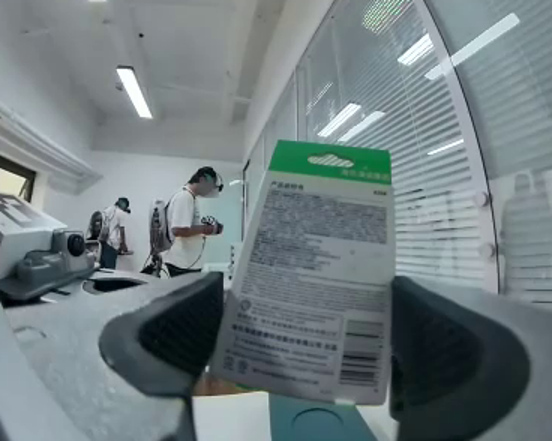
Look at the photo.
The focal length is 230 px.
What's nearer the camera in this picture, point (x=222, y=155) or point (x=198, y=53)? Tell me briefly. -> That would be point (x=198, y=53).
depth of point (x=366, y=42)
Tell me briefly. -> About 0.71 m from the camera.
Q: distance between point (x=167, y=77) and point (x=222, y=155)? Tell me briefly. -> It's about 2.05 m.
